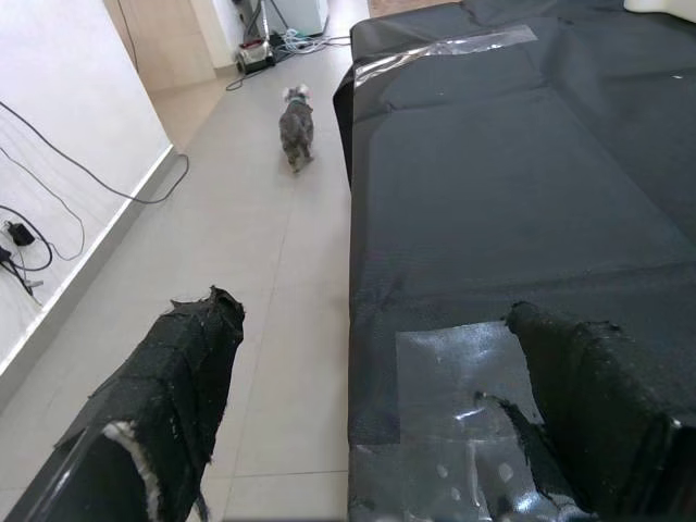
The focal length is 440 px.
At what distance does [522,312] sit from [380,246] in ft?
0.399

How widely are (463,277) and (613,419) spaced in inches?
5.03

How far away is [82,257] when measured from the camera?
4.855 ft

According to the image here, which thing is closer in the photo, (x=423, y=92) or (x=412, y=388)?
(x=412, y=388)

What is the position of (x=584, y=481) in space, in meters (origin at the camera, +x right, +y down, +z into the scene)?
(0.040, 0.038, 0.075)

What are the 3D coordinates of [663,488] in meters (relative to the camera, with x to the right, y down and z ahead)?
(0.044, 0.032, 0.061)

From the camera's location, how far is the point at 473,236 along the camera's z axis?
21.2cm

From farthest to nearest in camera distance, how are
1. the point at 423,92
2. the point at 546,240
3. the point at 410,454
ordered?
the point at 423,92, the point at 546,240, the point at 410,454

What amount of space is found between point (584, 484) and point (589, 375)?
0.064 ft

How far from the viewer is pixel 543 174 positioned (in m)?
0.240

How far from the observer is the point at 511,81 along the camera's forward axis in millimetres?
344

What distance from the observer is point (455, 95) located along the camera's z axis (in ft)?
1.124

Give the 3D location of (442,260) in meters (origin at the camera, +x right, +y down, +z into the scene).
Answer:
(0.043, 0.000, 0.203)

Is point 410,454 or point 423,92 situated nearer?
point 410,454

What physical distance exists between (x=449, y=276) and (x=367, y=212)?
0.068 metres

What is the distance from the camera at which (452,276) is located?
194 mm

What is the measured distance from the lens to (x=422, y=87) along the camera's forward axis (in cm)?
36.7

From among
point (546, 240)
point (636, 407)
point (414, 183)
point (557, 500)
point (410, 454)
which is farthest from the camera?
point (414, 183)

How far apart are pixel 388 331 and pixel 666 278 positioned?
0.110 meters

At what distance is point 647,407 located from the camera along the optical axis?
0.060 metres

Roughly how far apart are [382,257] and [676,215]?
0.437 feet

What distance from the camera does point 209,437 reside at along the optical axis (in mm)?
80
